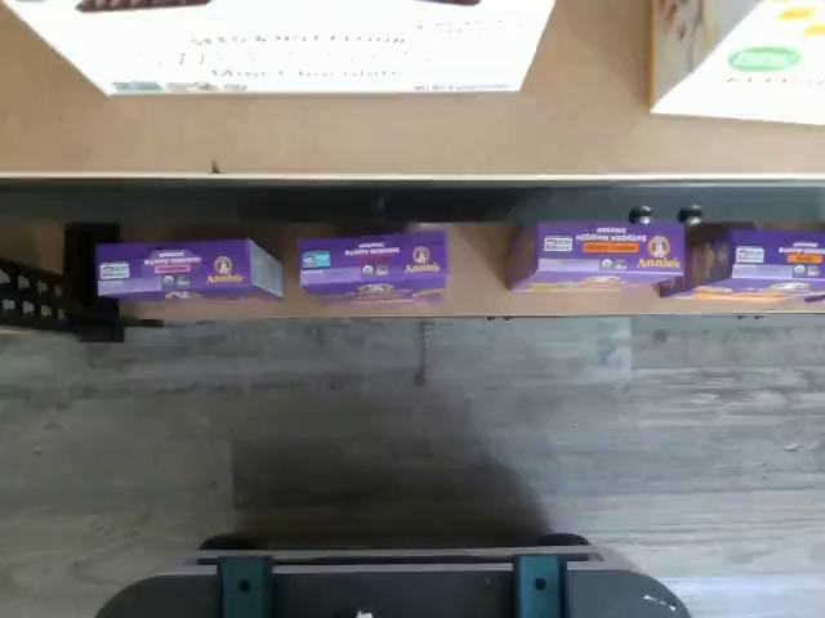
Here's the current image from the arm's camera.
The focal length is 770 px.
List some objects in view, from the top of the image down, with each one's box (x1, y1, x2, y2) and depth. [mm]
white yellow food box: [651, 0, 825, 125], 217 mm
white yellow food box: [0, 0, 554, 95], 225 mm
purple Annie's box: [508, 223, 684, 292], 716 mm
purple Annie's box: [660, 227, 825, 303], 748 mm
purple Annie's box: [299, 230, 449, 303], 715 mm
purple Annie's box: [97, 239, 284, 300], 711 mm

